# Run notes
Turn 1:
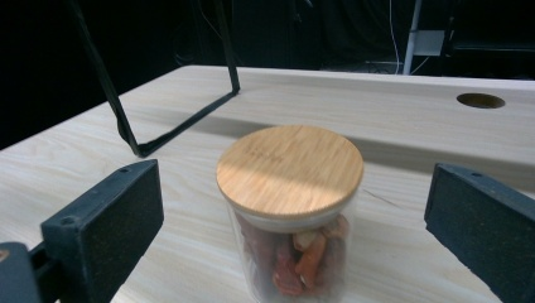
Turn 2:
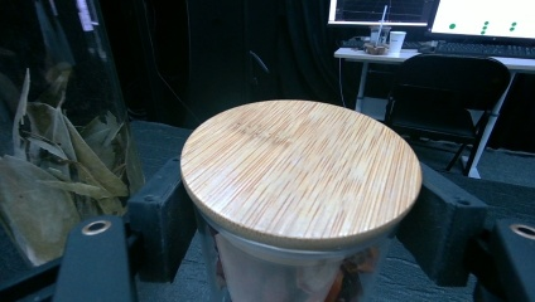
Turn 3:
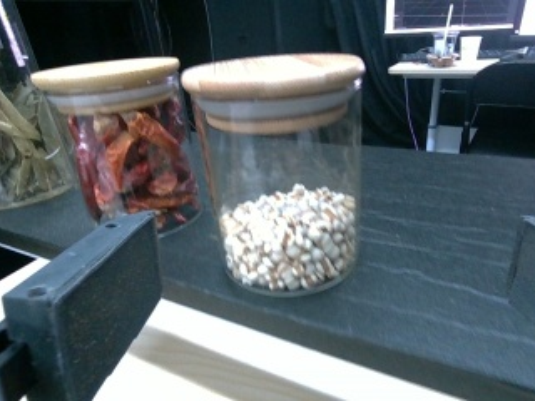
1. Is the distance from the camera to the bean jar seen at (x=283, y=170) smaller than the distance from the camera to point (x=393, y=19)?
yes
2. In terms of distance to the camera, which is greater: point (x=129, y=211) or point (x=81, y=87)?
point (x=129, y=211)
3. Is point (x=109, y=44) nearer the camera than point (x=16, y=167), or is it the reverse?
point (x=16, y=167)
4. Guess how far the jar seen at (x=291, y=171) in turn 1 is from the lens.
121 mm
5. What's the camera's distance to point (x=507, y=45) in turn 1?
1204 mm
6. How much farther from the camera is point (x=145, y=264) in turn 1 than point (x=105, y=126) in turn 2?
62 mm
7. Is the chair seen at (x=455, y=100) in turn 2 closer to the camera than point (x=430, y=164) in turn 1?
no
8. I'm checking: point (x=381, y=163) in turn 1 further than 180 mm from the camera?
yes
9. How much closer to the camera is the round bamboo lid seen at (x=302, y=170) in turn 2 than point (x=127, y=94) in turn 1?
441 mm
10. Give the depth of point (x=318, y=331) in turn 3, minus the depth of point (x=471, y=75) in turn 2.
-1040 mm
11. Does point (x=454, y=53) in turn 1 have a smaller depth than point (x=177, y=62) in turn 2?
yes
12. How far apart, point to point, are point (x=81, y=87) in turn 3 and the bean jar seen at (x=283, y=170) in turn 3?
101 mm
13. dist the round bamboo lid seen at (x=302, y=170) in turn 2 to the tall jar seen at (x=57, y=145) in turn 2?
109 mm
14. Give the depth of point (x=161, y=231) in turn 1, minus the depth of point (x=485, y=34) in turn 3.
-1268 mm
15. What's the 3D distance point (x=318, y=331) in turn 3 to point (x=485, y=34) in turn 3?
1804 mm
